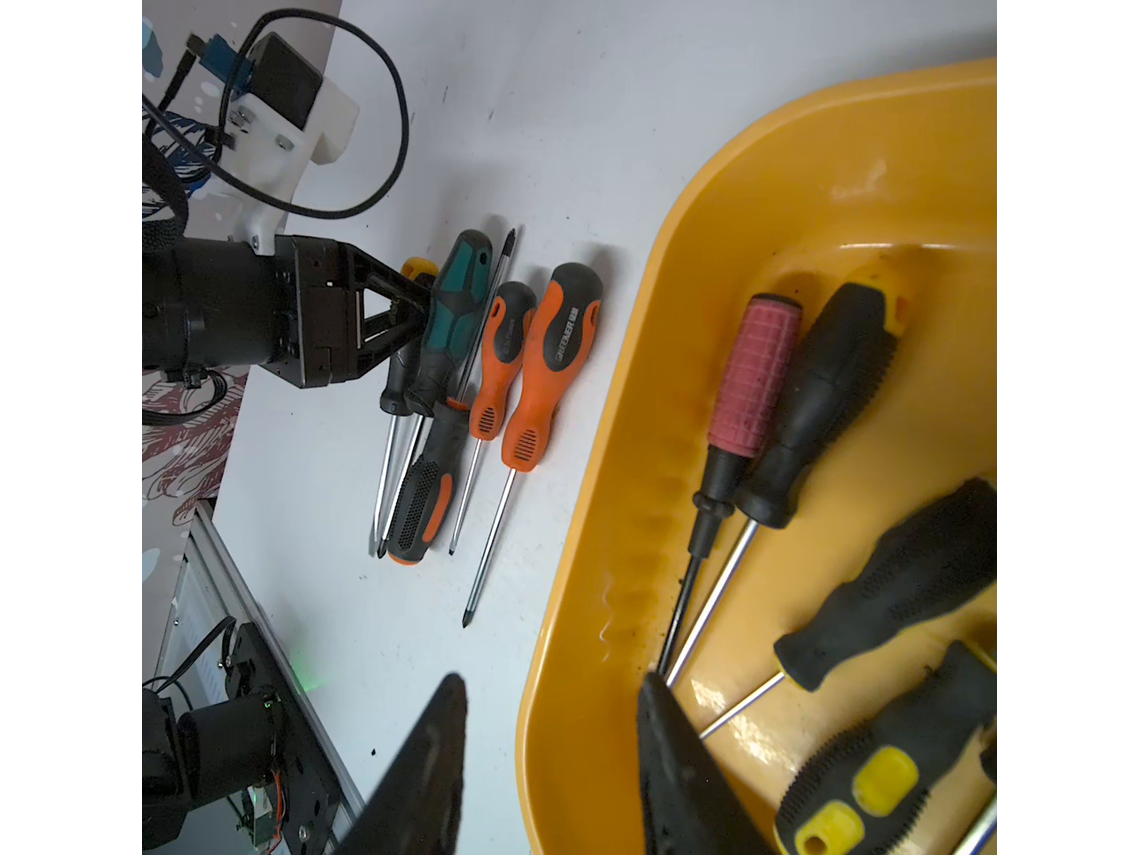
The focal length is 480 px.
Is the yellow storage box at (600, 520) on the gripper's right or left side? right
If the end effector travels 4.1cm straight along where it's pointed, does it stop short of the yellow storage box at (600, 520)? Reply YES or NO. YES
